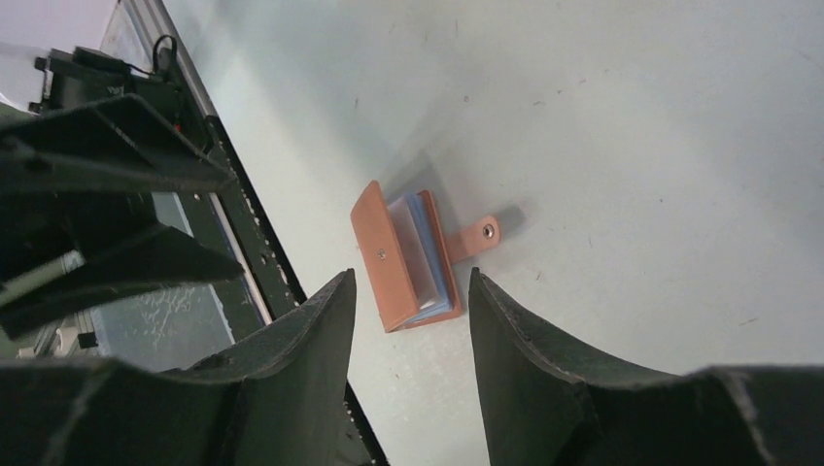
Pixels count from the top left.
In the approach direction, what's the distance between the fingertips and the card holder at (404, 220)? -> 13.8 centimeters
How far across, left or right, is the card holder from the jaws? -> left: 0.7 centimeters
